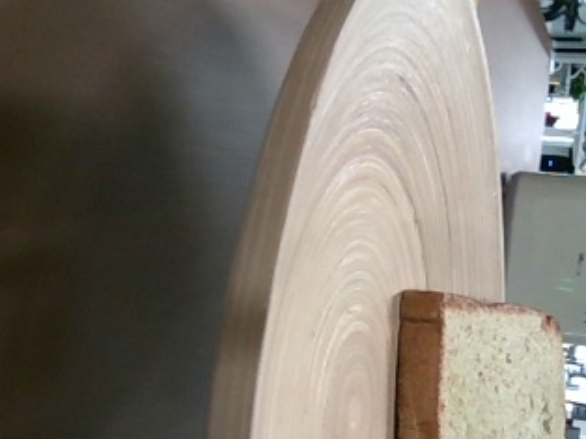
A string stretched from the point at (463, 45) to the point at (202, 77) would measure 3.8 in.
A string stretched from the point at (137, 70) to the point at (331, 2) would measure 3.1 in.
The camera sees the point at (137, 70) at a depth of 8.6 in.
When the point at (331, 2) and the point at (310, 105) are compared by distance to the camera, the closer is the point at (310, 105).
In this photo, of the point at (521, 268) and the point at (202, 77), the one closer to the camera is the point at (202, 77).
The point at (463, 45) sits 10.6 in from the camera.
